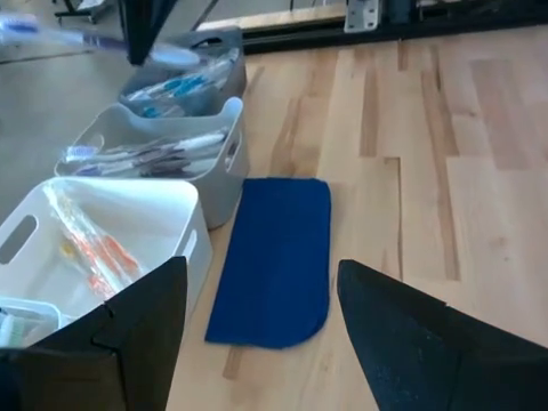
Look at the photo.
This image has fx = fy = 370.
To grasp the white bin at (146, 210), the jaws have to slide left.
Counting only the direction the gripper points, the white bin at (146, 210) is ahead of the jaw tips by two hundred fifty-four millimetres.
